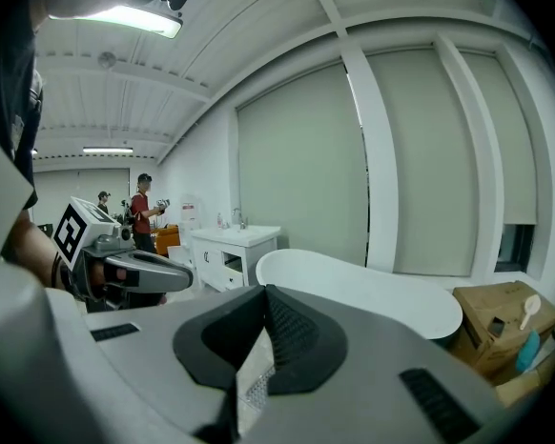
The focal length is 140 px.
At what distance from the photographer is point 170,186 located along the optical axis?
316.6cm

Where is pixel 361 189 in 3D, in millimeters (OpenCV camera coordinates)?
(715, -272, 1113)

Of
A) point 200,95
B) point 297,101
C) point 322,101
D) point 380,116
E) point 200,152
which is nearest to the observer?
point 380,116

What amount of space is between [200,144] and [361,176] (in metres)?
2.50

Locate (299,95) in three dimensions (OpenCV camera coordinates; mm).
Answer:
(261, -1368, 1251)

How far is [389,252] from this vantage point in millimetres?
931

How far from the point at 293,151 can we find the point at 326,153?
357 mm

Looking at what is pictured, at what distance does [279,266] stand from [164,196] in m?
4.31

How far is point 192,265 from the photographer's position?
2279mm

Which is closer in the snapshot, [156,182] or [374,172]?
[374,172]

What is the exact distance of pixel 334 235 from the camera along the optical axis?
1.30 m

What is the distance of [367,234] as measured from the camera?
3.721ft

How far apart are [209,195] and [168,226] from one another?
7.447 feet

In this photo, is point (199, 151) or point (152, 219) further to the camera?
point (152, 219)

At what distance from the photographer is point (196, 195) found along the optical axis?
2332 millimetres

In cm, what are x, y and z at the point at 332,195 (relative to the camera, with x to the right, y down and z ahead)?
(50.0, -23.6, 126.3)

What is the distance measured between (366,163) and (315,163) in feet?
1.53

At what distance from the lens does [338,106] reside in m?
1.08

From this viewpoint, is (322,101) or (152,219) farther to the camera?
(152,219)

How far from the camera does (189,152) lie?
7.866 feet

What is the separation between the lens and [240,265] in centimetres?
140.6

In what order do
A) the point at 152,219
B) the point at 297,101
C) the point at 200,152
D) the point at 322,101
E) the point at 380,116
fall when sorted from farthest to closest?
the point at 152,219, the point at 200,152, the point at 297,101, the point at 322,101, the point at 380,116

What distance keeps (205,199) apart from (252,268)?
1590 mm
